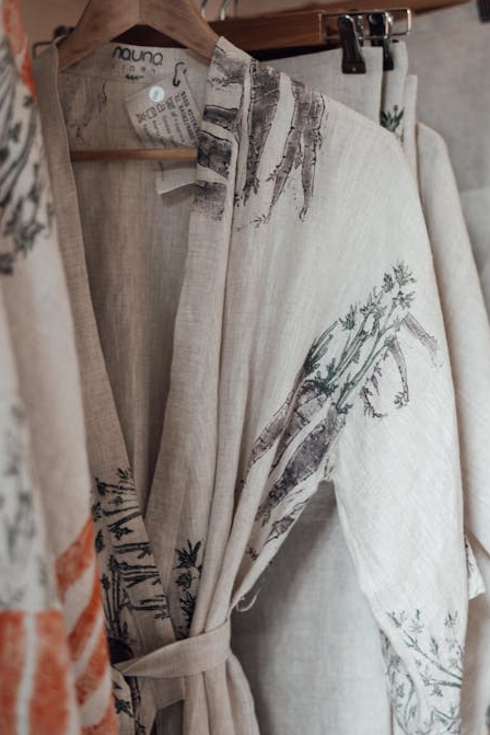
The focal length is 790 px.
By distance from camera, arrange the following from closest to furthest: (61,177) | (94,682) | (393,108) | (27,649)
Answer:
(27,649) → (94,682) → (61,177) → (393,108)

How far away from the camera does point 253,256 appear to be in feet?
1.97

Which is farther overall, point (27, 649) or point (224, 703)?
point (224, 703)

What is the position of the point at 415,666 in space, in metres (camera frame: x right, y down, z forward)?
(0.13, 0.23, 0.61)

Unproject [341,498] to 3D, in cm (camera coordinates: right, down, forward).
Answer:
(8, 11, 63)

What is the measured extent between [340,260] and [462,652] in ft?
1.04

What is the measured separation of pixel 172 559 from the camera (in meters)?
0.59

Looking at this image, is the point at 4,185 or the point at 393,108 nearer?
the point at 4,185

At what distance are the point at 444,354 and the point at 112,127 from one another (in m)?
0.32

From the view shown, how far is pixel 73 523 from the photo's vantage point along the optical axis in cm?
35

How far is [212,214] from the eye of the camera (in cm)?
58

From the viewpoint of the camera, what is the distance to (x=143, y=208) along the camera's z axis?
64cm

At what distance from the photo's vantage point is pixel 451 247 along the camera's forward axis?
670 mm

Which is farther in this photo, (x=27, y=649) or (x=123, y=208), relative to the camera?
(x=123, y=208)

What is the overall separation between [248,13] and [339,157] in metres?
0.60

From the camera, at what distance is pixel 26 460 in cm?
31

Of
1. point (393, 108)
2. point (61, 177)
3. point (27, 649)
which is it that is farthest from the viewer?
point (393, 108)

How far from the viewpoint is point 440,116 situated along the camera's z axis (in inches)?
33.3

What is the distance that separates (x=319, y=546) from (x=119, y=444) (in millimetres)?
242

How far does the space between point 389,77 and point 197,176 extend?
0.23m

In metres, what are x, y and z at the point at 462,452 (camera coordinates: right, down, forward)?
(0.18, 0.07, 0.66)

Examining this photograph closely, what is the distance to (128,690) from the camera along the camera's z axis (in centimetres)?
55

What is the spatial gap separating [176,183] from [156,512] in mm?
258
